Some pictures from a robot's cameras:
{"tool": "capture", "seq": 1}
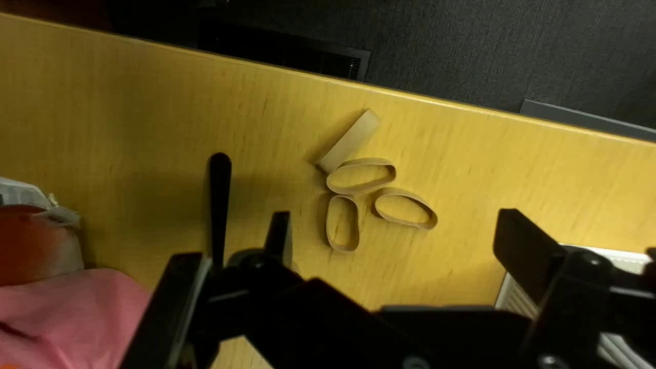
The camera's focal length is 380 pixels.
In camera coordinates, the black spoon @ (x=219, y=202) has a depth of 29.5 cm.
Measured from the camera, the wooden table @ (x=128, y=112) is 27.6 cm away.
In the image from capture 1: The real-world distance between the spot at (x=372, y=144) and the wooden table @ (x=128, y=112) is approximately 18.3 cm.
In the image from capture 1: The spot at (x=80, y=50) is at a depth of 26.2 cm.
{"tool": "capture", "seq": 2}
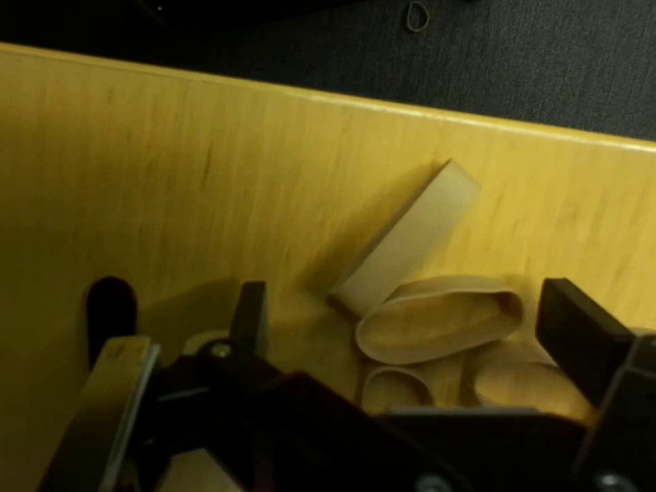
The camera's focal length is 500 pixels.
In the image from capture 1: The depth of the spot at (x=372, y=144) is 28.6 cm.
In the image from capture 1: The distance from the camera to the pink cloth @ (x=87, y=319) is 28.3 cm.
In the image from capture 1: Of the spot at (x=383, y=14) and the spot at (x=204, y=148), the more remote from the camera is the spot at (x=383, y=14).
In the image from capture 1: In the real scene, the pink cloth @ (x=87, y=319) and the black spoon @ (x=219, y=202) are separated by 13.1 cm, point to point.
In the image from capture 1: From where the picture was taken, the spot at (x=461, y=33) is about 95.9 cm away.
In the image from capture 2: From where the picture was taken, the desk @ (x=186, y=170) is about 16.1 cm away.
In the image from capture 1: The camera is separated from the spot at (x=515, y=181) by 29.7 cm.
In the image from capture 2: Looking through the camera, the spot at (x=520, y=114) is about 88.8 cm away.
